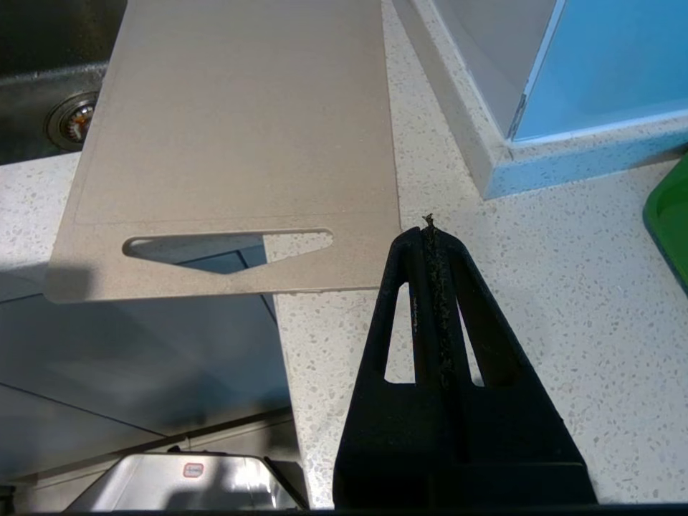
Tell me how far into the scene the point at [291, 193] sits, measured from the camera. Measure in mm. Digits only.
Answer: 369
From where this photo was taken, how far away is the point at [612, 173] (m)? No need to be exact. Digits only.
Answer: 0.37
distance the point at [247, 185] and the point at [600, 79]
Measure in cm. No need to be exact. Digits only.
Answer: 27
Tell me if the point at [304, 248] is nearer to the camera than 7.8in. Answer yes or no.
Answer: No.
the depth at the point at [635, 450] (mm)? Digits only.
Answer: 269
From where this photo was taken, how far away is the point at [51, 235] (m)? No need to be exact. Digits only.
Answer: 0.36
